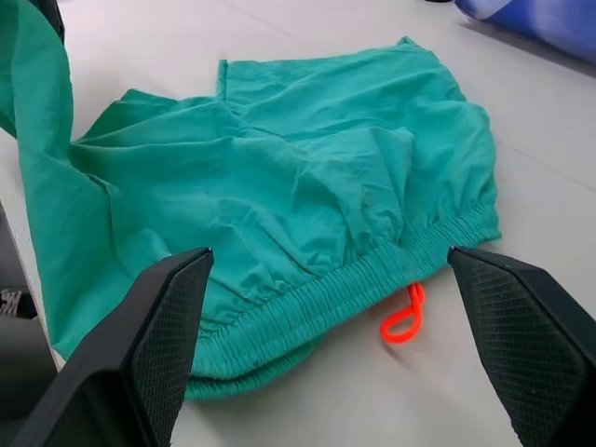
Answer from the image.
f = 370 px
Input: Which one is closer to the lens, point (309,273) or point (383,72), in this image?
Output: point (309,273)
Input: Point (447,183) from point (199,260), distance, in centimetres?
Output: 20.6
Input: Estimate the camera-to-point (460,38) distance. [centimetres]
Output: 47.0
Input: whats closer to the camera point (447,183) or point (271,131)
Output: point (447,183)
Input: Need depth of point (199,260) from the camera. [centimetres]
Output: 9.2
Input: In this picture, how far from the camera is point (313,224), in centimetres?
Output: 21.1
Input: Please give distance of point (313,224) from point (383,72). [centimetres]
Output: 22.8
